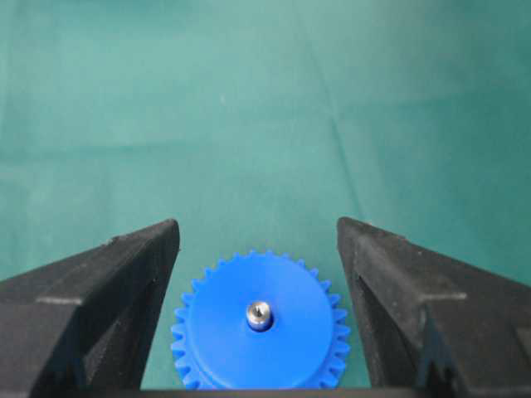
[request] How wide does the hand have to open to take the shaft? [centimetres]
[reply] 1.2 cm
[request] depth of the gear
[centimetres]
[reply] 24.6 cm
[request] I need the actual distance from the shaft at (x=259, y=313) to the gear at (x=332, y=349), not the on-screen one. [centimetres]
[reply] 3.7 cm
